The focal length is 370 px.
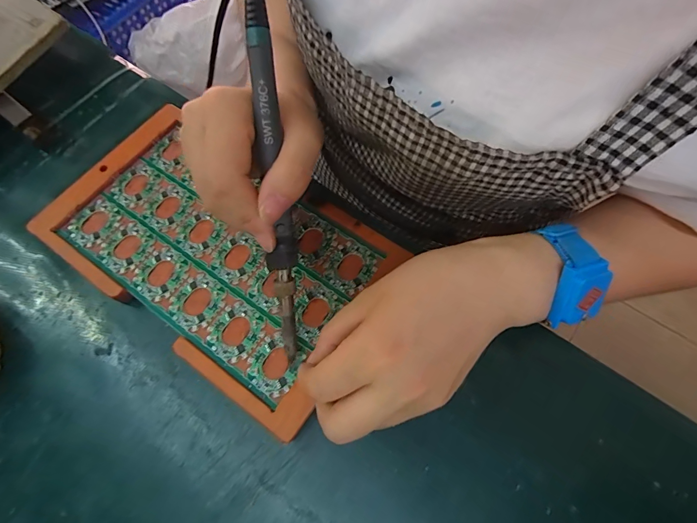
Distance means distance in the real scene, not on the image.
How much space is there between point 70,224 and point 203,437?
180 millimetres

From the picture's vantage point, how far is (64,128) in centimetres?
31.0

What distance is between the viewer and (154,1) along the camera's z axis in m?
0.91

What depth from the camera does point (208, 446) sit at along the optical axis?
22.1cm

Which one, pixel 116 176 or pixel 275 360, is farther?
pixel 116 176

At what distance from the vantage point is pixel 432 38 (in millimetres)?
174

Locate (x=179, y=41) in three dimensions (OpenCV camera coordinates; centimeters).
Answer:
(-33.2, -43.1, 72.5)

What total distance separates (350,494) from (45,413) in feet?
0.63

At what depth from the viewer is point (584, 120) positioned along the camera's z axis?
0.502ft

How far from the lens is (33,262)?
266 mm

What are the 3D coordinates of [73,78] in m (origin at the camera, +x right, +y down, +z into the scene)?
(-0.240, -0.160, 0.324)

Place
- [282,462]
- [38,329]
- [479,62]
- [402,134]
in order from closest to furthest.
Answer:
[479,62]
[402,134]
[282,462]
[38,329]

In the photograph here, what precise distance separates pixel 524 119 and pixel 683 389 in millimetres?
1139

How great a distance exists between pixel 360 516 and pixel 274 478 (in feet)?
0.17

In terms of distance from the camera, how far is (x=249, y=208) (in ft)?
0.60

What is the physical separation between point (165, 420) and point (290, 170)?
0.17 meters

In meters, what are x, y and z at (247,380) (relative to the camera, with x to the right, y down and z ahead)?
(-0.061, 0.072, 0.225)

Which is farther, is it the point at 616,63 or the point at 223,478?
the point at 223,478

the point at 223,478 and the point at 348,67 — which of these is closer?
the point at 348,67

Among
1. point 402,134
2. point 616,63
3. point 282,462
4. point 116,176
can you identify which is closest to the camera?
point 616,63

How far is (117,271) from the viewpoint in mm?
252

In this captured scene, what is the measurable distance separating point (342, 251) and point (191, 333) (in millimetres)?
112

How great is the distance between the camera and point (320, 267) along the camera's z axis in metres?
0.25
